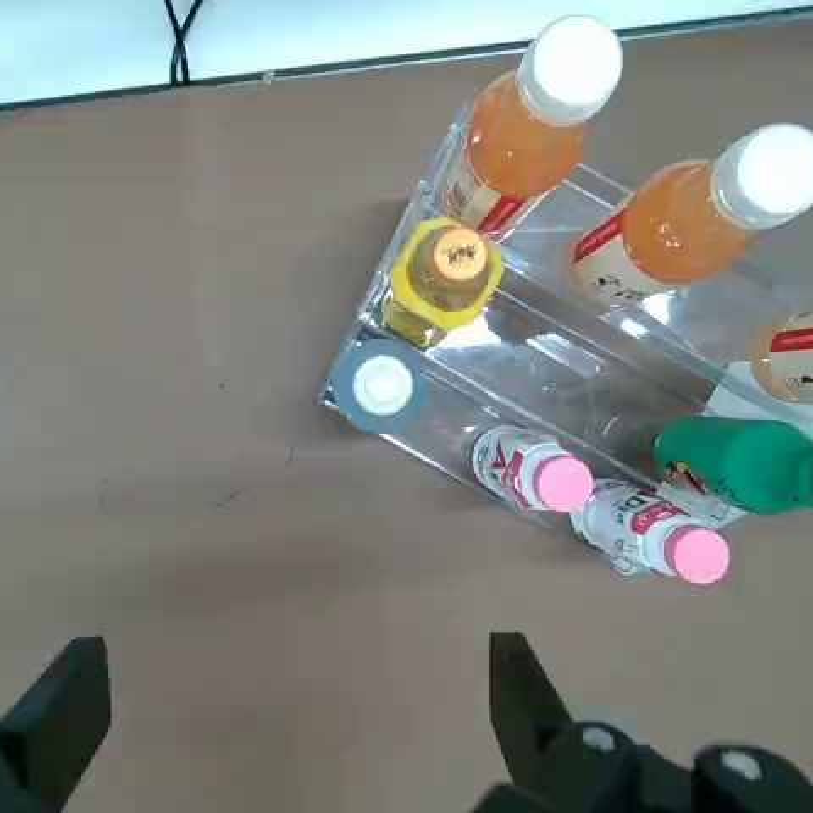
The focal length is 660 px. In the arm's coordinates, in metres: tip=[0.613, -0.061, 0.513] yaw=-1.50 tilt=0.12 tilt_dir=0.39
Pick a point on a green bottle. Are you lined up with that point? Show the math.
Green bottle: pixel (757, 464)
Where the gripper would land: (353, 462)
Offset right in the picture ≈ 0.270 m
Offset up in the picture ≈ 0.017 m
Picture right, in the arm's axes = (cos(yaw), sin(yaw)) = (cos(-1.50), sin(-1.50)) = (0.071, -0.997)
Picture up, in the arm's axes = (-sin(yaw), cos(yaw)) = (0.997, 0.071)
Move = offset right * picture right + offset up * picture up = 0.270 * (0.071, -0.997) + 0.017 * (0.997, 0.071) = (0.036, -0.268) m
New position = tip + move = (0.613, -0.061) + (0.036, -0.268) = (0.649, -0.329) m
Distance to move = sqrt(0.036^2 + (-0.268)^2) = 0.270 m
Lined up (within 0.02 m)? 0.270 >= 0.02, so no
